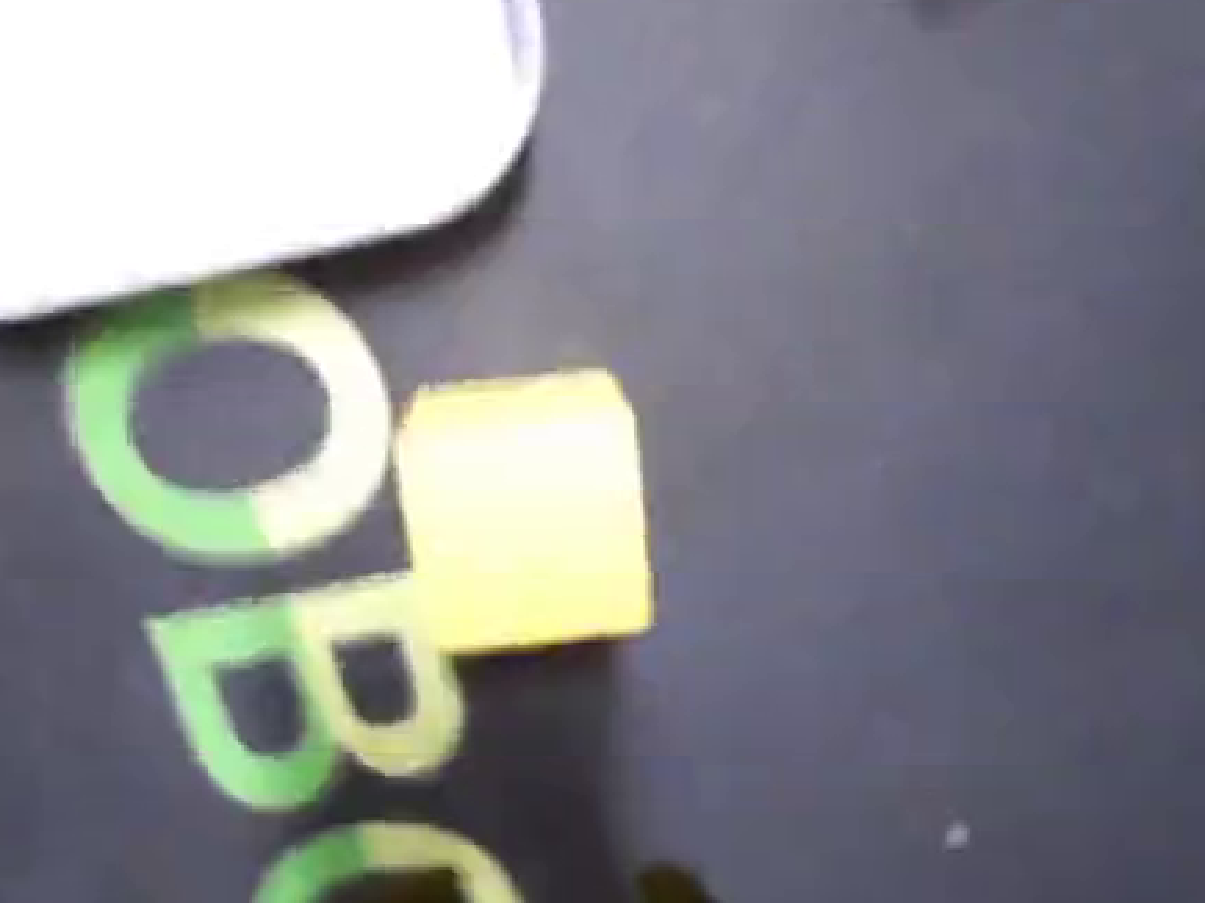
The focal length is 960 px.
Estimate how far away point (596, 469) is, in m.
0.089
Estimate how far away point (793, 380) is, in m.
0.106
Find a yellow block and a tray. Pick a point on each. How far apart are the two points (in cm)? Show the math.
Yellow block: pixel (519, 516), depth ≈ 9.1 cm
Tray: pixel (134, 76), depth ≈ 9.4 cm
Difference in the image plane ≈ 5.7 cm
Depth difference = 9.4 - 9.1 = 0.3 cm
Straight-line distance = √(difference in the image plane² + depth difference²) = √(5.7² + 0.3²) = 5.7 cm
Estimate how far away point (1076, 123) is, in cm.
9.7
